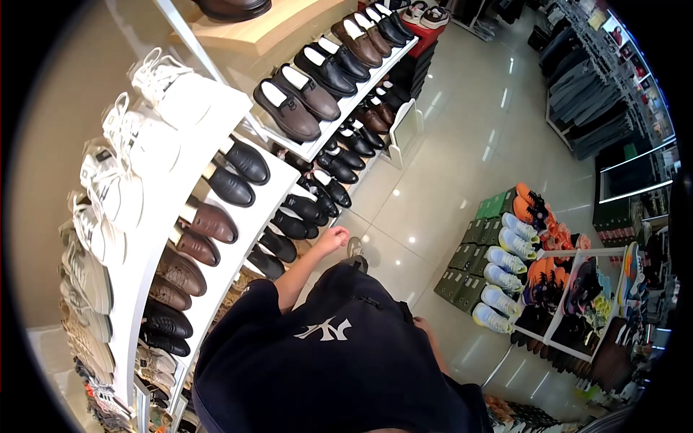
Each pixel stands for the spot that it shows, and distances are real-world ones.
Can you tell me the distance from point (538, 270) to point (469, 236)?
608mm

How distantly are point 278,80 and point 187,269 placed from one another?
28.25 inches

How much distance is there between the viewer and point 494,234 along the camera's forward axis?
114.8cm

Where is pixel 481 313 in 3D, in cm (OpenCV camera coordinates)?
(65.6, 44.3, 88.6)

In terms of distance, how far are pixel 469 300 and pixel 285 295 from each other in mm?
961

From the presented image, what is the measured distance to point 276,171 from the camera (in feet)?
2.292

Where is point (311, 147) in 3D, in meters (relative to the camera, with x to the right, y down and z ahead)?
(-0.124, -0.259, 0.711)

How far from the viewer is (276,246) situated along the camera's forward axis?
97.7cm

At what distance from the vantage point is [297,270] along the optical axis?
1.657ft

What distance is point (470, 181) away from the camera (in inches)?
70.26

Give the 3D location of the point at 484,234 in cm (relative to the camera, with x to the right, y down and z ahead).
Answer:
(90.5, 6.9, 127.3)

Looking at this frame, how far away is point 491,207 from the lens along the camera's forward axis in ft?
4.318

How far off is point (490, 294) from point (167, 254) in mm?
1373

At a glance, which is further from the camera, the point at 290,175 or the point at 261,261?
the point at 261,261

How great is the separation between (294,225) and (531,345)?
1.514 m

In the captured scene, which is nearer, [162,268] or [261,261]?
[162,268]

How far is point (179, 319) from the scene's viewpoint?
59.5 cm

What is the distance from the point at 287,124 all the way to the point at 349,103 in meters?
0.255

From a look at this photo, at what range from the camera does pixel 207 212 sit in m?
0.605

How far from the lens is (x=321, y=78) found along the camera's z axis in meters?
0.667
